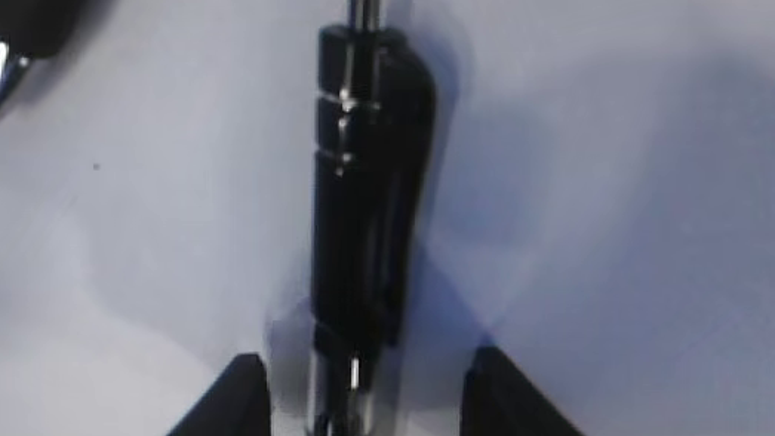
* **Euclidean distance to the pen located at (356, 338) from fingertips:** 1.6 centimetres
